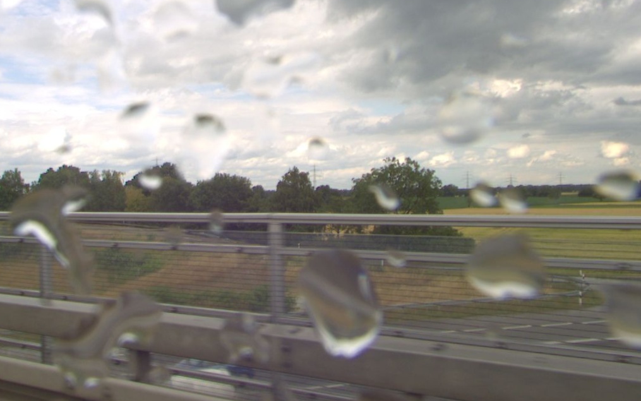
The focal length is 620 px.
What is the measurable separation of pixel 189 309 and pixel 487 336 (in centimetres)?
2140

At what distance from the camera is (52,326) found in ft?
126

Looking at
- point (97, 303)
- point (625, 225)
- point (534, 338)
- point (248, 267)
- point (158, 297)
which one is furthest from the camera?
point (248, 267)

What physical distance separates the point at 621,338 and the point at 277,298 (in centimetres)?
2141

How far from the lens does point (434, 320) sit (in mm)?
44972

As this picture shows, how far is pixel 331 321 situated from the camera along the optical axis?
4463 cm

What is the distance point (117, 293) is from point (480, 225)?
193ft

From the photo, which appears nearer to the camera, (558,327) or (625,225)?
(625,225)

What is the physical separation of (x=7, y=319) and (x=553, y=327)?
3708 centimetres

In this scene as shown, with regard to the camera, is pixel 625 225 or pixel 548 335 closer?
pixel 625 225

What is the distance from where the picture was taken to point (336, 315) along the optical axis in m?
47.3

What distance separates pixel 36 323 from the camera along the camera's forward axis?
134ft

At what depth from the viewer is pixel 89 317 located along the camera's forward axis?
43.9m

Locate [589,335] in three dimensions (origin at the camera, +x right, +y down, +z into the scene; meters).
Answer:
(15.91, 7.85, 40.90)

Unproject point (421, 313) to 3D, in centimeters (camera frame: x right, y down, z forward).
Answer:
(721, 806, 4784)

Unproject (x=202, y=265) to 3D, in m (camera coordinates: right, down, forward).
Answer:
(-14.89, 7.84, 76.49)

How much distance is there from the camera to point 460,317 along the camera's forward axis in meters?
46.0

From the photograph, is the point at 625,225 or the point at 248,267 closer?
the point at 625,225

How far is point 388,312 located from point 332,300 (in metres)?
8.70

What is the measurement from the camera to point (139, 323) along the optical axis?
4058 centimetres

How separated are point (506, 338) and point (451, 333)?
3044 mm

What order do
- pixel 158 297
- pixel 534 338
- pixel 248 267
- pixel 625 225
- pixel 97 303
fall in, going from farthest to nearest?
pixel 248 267 → pixel 97 303 → pixel 158 297 → pixel 534 338 → pixel 625 225

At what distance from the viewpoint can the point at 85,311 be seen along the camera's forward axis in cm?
4498
